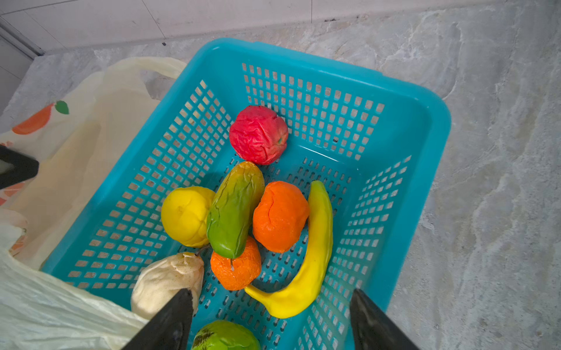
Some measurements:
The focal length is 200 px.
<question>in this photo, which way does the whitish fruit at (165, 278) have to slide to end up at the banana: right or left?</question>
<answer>right</answer>
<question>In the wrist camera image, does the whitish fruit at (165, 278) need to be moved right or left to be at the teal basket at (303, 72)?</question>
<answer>right</answer>
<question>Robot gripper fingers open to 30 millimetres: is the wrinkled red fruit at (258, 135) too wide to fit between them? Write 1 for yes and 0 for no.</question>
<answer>1</answer>
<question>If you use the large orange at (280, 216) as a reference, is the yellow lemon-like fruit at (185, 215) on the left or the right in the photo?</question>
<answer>left</answer>
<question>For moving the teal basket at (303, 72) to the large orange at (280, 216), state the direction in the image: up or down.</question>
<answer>down</answer>
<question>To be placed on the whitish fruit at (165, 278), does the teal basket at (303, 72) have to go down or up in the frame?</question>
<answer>down</answer>
